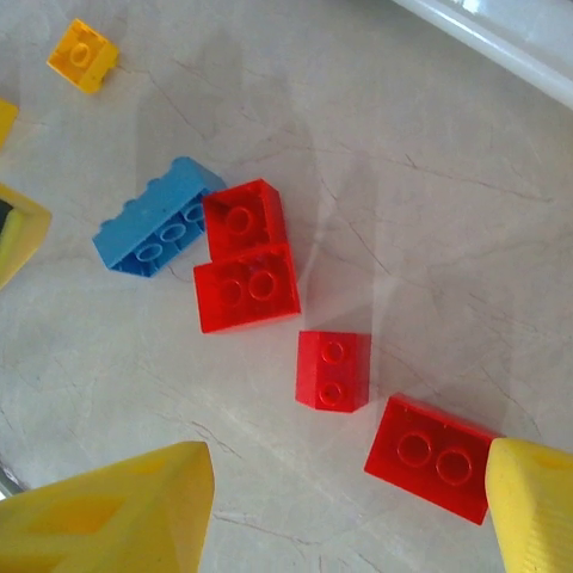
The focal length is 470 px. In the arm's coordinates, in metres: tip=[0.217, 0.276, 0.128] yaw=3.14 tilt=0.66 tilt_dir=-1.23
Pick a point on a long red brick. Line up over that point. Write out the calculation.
Long red brick: at (430, 457)
Going straight down, the gripper lands at: (408, 414)
Error right in the picture ≈ 0.007 m
Error up in the picture ≈ -0.016 m
Picture right, in the arm's axes = (cos(yaw), sin(yaw)) = (cos(3.14), sin(3.14)) = (-1.000, 0.002)
Picture up, in the arm's axes = (-sin(yaw), cos(yaw)) = (-0.002, -1.000)
Move = error right * picture right + error up * picture up = 0.007 * (-1.000, 0.002) + (-0.016) * (-0.002, -1.000) = (-0.007, 0.016) m
Goal = tip + move = (0.217, 0.276) + (-0.007, 0.016) = (0.210, 0.292) m
Distance to move = sqrt((-0.007)^2 + 0.016^2) = 0.017 m
Already lined up (within 0.02 m)? 0.017 < 0.02, so yes
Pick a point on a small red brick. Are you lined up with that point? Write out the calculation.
Small red brick: at (333, 370)
Going straight down, the gripper lands at: (408, 414)
Error right in the picture ≈ -0.029 m
Error up in the picture ≈ 0.017 m
Picture right, in the arm's axes = (cos(yaw), sin(yaw)) = (cos(3.14), sin(3.14)) = (-1.000, 0.002)
Picture up, in the arm's axes = (-sin(yaw), cos(yaw)) = (-0.002, -1.000)
Move = error right * picture right + error up * picture up = -0.029 * (-1.000, 0.002) + 0.017 * (-0.002, -1.000) = (0.029, -0.017) m
Goal = tip + move = (0.217, 0.276) + (0.029, -0.017) = (0.246, 0.259) m
Distance to move = sqrt(0.029^2 + (-0.017)^2) = 0.034 m
Lined up (within 0.02 m)? 0.034 >= 0.02, so no
